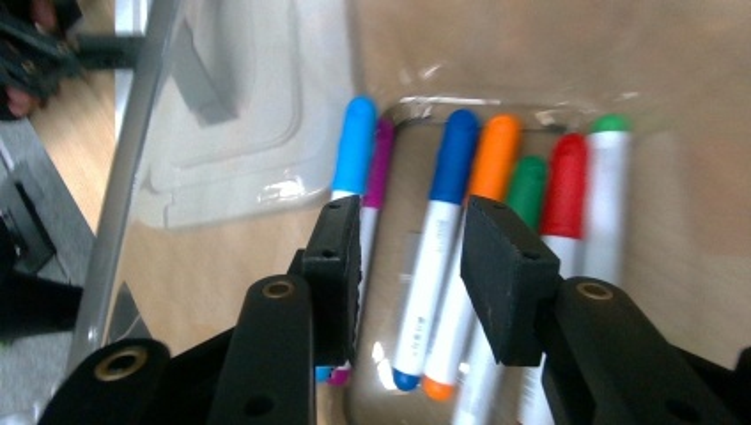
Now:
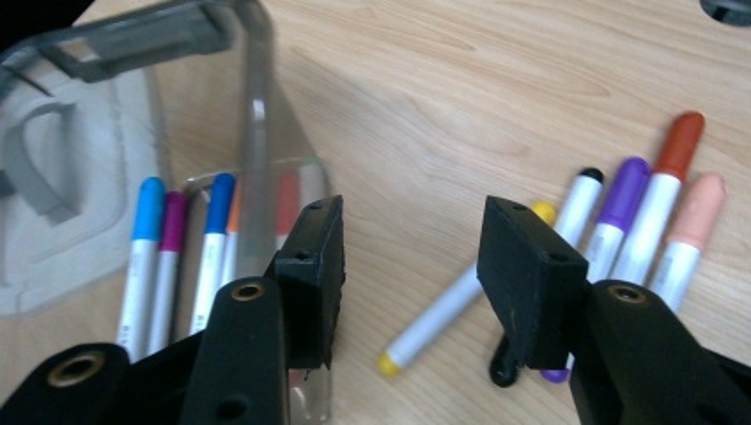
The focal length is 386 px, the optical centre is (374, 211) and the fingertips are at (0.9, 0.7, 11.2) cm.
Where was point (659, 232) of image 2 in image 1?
out of view
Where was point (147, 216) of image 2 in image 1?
[354, 159]
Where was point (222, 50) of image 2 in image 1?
out of view
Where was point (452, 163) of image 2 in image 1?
out of view
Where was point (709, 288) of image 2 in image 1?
out of view
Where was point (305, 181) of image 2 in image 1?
[603, 155]
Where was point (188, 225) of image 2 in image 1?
[391, 169]
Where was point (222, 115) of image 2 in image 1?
[445, 11]
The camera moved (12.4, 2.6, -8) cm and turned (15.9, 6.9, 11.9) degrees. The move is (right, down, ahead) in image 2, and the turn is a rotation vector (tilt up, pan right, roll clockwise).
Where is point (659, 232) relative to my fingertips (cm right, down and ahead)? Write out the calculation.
Same point in image 1: out of view, so can't triangulate
Estimated depth ≈ 20.7 cm
Right of the camera = (x − centre x) × depth / focal length = (659 − 374) × 20.7 / 386 = 15.3 cm
Down from the camera = (y − centre y) × depth / focal length = (232 − 211) × 20.7 / 386 = 1.1 cm
From the fingertips = (right, down, depth) − fingertips = (15.3, 1.1, 20.7) − (0.9, 0.7, 11.2) = (14.4, 0.4, 9.5) cm
If I closed now, would that point be between the fingertips? no
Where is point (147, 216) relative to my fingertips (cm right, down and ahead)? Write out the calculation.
Same point in image 1: (354, 159)
Lens distortion: small
Corrected for the turn = (354, 159) rotated by (-15.9, -6.9, -11.9) degrees = (308, 276)
Parallax in x = 308 − 147 = 161 px
Pixels from centre = 308 − 374 = -66 px
Depth = (focal length × move right − pixels from centre × move ahead) / parallax = (386 × 12.4 − (-66) × (-8)) / 161 = (4786.4 − 528) / 161 = 4258.4 / 161 = 26.4 cm
Right of the camera = (x − centre x) × depth / focal length = (147 − 374) × 26.4 / 386 = -15.5 cm
Down from the camera = (y − centre y) × depth / focal length = (216 − 211) × 26.4 / 386 = 0.3 cm
From the fingertips = (right, down, depth) − fingertips = (-15.5, 0.3, 26.4) − (0.9, 0.7, 11.2) = (-16.4, -0.4, 15.2) cm
If I closed now, would that point be between the fingertips? no
